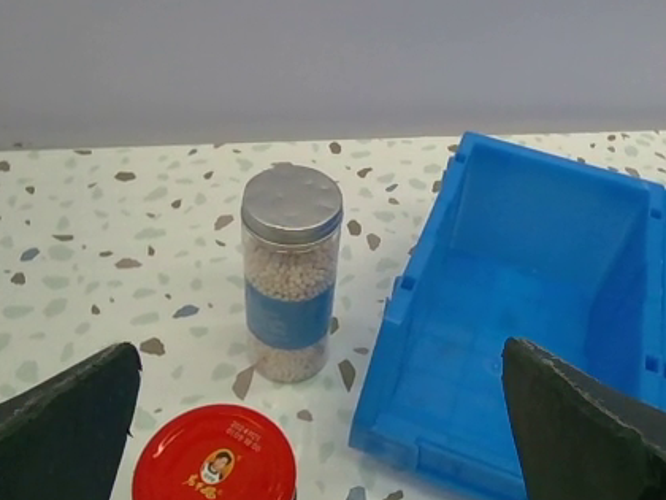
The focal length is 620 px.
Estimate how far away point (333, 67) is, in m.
0.621
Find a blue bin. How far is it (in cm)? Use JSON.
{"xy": [541, 245], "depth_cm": 50.7}
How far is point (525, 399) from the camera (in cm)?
13.0
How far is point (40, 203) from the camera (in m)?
0.542
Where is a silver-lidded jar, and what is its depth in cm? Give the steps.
Pixel: (290, 213)
Edges: (244, 273), (335, 273)
Span in the image = 335 - 244 = 91 px
True span ≈ 5.4 cm
Depth = focal length · true span / span in the image = 620 · 5.4 / 91 = 36.8 cm
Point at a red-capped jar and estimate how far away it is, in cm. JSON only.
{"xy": [216, 473], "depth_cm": 24.9}
